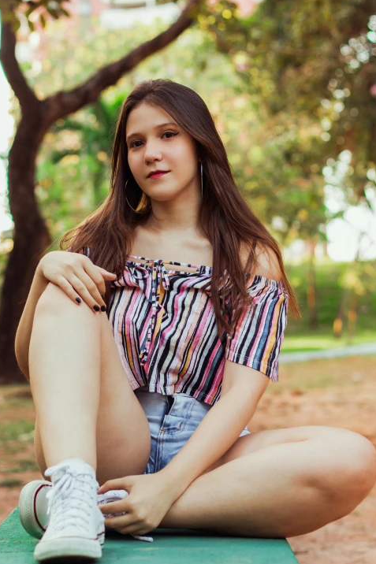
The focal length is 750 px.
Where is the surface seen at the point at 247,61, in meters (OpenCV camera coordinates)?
(0.89, -3.27, 11.19)

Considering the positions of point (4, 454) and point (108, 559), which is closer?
point (108, 559)

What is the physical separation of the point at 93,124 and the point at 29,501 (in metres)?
17.0

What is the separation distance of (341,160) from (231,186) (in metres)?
8.28

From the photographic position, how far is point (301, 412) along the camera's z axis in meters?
7.51

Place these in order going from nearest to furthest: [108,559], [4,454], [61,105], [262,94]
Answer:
[108,559]
[4,454]
[61,105]
[262,94]

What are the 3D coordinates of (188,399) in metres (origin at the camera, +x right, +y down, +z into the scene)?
(0.00, 0.35, 2.22)

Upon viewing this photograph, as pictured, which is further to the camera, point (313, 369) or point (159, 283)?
point (313, 369)

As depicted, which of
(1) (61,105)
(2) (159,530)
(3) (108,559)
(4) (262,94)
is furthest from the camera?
(4) (262,94)

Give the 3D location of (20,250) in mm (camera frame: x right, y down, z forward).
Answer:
(-2050, -390, 9184)

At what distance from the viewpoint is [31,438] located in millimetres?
6251

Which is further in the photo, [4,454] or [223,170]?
[4,454]

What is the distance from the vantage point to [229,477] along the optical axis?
190 cm

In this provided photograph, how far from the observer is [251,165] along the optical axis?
1839 cm

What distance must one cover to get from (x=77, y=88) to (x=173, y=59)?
12.9 m

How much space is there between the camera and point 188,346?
2.24 metres

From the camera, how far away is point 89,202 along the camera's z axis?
17.2 metres

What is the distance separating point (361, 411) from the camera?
291 inches

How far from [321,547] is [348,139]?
19.0ft

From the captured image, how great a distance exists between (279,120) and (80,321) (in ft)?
38.2

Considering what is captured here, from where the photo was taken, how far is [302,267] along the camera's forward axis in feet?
84.7

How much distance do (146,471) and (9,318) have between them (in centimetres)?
766

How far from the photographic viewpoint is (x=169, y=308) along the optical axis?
227 cm
